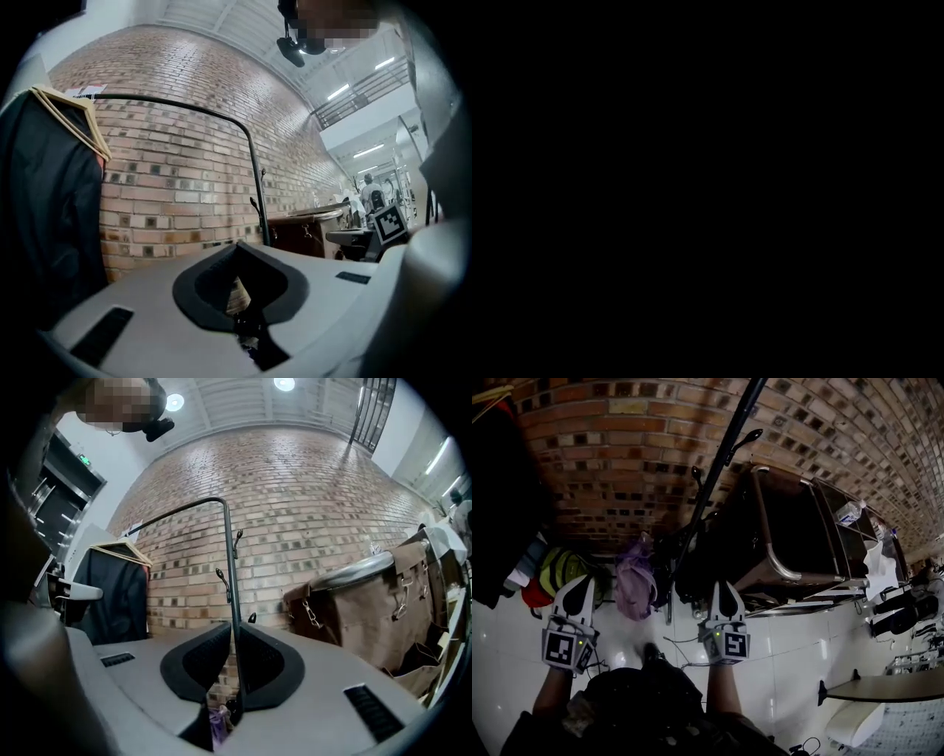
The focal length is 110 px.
(1) How much distance lies between pixel (177, 183) and the rack pole at (256, 177), point to point, in mm? No need to be exact. Format: JSON
Solution: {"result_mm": 373}
(2) Which is farther out, pixel (295, 170) or the rack pole at (256, 177)? Format: JSON
Solution: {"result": "pixel (295, 170)"}
(3) What's the z-distance of pixel (325, 121) from the camera, in mm? No need to be exact. Format: JSON
Solution: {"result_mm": 2853}
